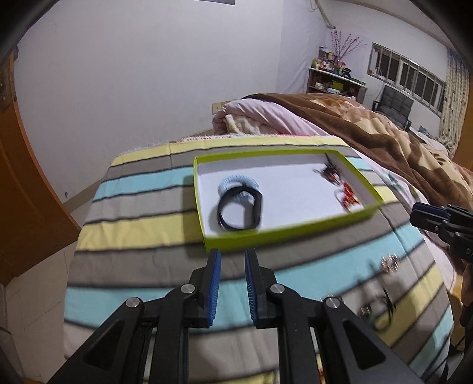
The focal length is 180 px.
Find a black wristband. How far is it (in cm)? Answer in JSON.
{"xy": [232, 192], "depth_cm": 23.0}
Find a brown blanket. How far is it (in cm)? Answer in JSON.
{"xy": [339, 119], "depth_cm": 57.0}
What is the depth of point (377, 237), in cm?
21.2
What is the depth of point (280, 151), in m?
0.298
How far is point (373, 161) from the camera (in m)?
0.444
